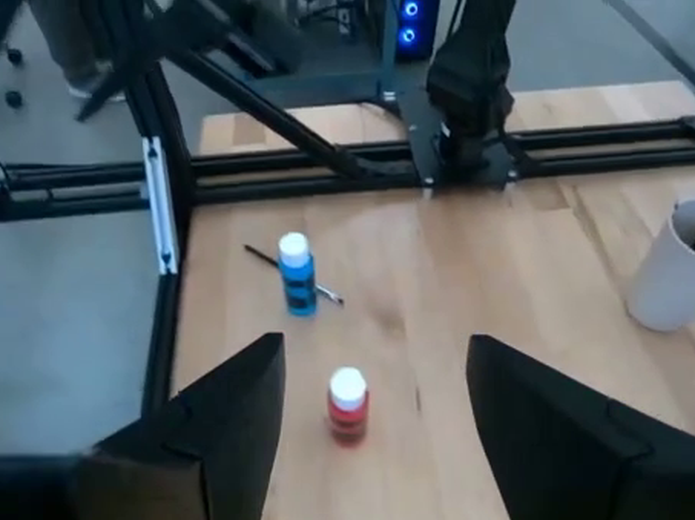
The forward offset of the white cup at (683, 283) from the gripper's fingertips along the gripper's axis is 31.3 cm.
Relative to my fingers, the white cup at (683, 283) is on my right.
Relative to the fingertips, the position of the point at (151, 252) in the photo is higher.
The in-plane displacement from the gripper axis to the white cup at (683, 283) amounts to 30.0 cm right and 11.0 cm down.
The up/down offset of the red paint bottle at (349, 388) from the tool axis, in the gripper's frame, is 15.7 cm down.
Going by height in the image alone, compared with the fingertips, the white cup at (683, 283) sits higher.
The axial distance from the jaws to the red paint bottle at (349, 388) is 22.1 cm.
